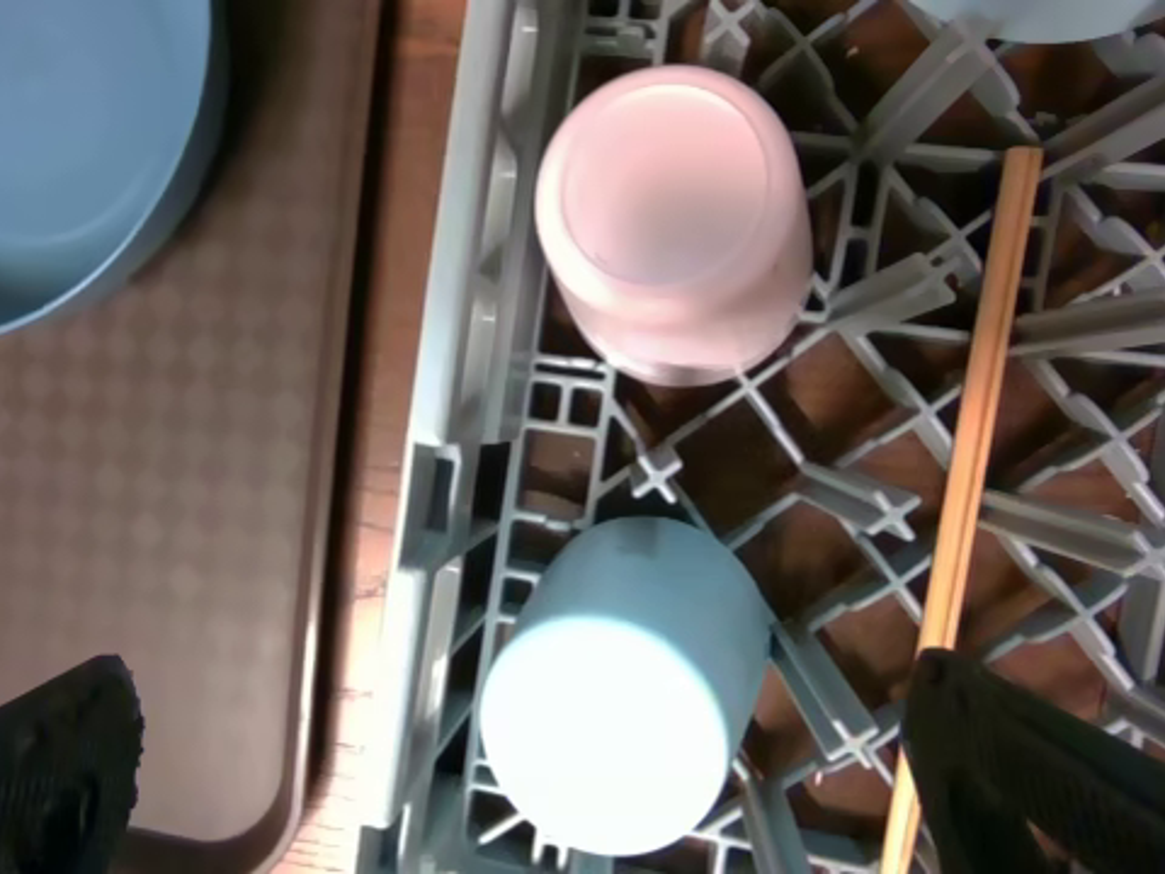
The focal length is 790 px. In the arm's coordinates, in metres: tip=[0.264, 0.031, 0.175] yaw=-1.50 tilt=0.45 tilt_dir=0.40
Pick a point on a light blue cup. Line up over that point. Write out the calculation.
Light blue cup: at (620, 693)
Going straight down, the gripper lands at: (577, 551)
Offset right in the image ≈ 0.013 m
Offset up in the image ≈ -0.025 m
Image right, in the arm's axes = (cos(yaw), sin(yaw)) = (cos(-1.50), sin(-1.50)) = (0.071, -0.997)
Image up, in the arm's axes = (-sin(yaw), cos(yaw)) = (0.997, 0.071)
Move = offset right × image right + offset up × image up = 0.013 × (0.071, -0.997) + (-0.025) × (0.997, 0.071) = (-0.024, -0.015) m
New position = tip + move = (0.264, 0.031) + (-0.024, -0.015) = (0.240, 0.016) m
Distance to move = √((-0.024)² + (-0.015)²) = 0.028 m
Already lined up (within 0.02 m)? 0.028 ≥ 0.02, so no
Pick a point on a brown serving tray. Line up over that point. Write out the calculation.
Brown serving tray: at (23, 535)
Going straight down, the gripper lands at: (577, 551)
Offset right in the image ≈ -0.227 m
Offset up in the image ≈ -0.009 m (as if seen from straight overhead; perspective puts the point's pixel above the landing spot)
Image right, in the arm's axes = (cos(yaw), sin(yaw)) = (cos(-1.50), sin(-1.50)) = (0.071, -0.997)
Image up, in the arm's axes = (-sin(yaw), cos(yaw)) = (0.997, 0.071)
Move = offset right × image right + offset up × image up = -0.227 × (0.071, -0.997) + (-0.009) × (0.997, 0.071) = (-0.025, 0.226) m
New position = tip + move = (0.264, 0.031) + (-0.025, 0.226) = (0.239, 0.257) m
Distance to move = √((-0.025)² + 0.226²) = 0.227 m
Already lined up (within 0.02 m)? 0.227 ≥ 0.02, so no
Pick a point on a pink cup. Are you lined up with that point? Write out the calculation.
Pink cup: at (675, 207)
Going straight down, the gripper lands at: (577, 551)
Offset right in the image ≈ 0.025 m
Offset up in the image ≈ 0.082 m
Image right, in the arm's axes = (cos(yaw), sin(yaw)) = (cos(-1.50), sin(-1.50)) = (0.071, -0.997)
Image up, in the arm's axes = (-sin(yaw), cos(yaw)) = (0.997, 0.071)
Move = offset right × image right + offset up × image up = 0.025 × (0.071, -0.997) + 0.082 × (0.997, 0.071) = (0.084, -0.019) m
New position = tip + move = (0.264, 0.031) + (0.084, -0.019) = (0.348, 0.012) m
Distance to move = √(0.084² + (-0.019)²) = 0.086 m
Lined up (within 0.02 m)? 0.086 ≥ 0.02, so no
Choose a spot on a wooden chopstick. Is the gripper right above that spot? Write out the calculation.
Wooden chopstick: at (972, 438)
Going straight down, the gripper lands at: (577, 551)
Offset right in the image ≈ 0.116 m
Offset up in the image ≈ 0.033 m
Image right, in the arm's axes = (cos(yaw), sin(yaw)) = (cos(-1.50), sin(-1.50)) = (0.071, -0.997)
Image up, in the arm's axes = (-sin(yaw), cos(yaw)) = (0.997, 0.071)
Move = offset right × image right + offset up × image up = 0.116 × (0.071, -0.997) + 0.033 × (0.997, 0.071) = (0.041, -0.113) m
New position = tip + move = (0.264, 0.031) + (0.041, -0.113) = (0.305, -0.082) m
Distance to move = √(0.041² + (-0.113)²) = 0.120 m
Lined up (within 0.02 m)? 0.120 ≥ 0.02, so no
